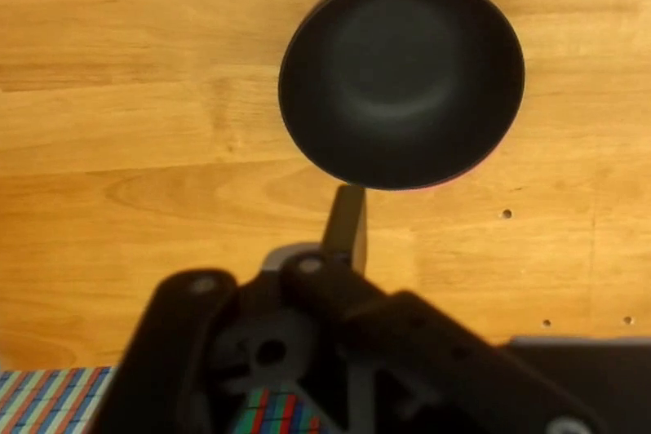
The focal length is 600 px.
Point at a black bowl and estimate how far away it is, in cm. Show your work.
Location: (402, 65)
Endpoints: (298, 29), (504, 132)
Span in the image = √((504 − 298)² + (132 − 29)²) = 230 px
Physical span ≈ 17.4 cm
Depth = focal length × physical span / span in the image = 600 × 17.4 / 230 = 45.4 cm
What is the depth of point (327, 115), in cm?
49.0
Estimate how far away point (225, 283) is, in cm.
10.8
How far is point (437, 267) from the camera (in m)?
0.578
